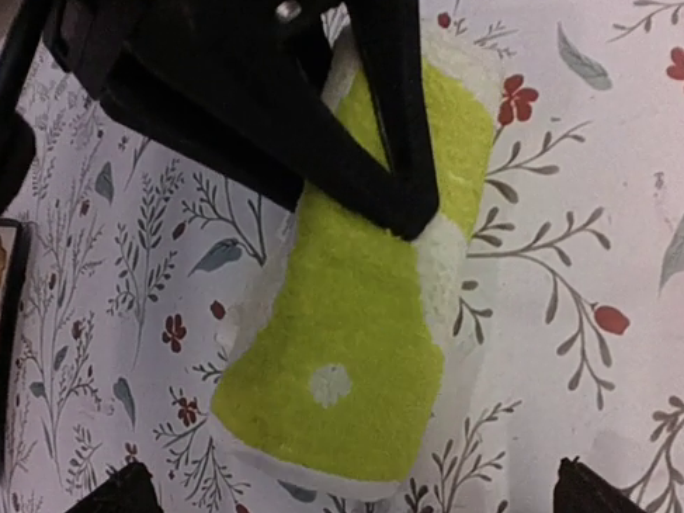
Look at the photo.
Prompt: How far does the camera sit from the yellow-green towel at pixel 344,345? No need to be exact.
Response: about 11 centimetres

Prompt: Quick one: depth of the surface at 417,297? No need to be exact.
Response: about 11 centimetres

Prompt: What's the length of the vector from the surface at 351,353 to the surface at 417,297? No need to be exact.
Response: about 2 centimetres

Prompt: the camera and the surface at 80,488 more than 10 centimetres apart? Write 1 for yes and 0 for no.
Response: 1

